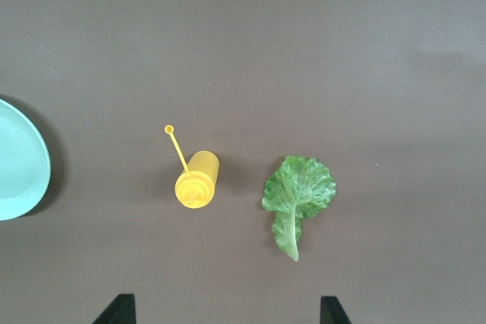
A list of the two items meant to run from left to right was accidentally written right to left. Which item heads that mistaken list, the lettuce or the yellow squeeze bottle near (196,183)?
The lettuce.

Drawing a vertical line through the lettuce, how many of the yellow squeeze bottle near (196,183) and the lettuce lie strictly to its right in the picture: none or one?
None.

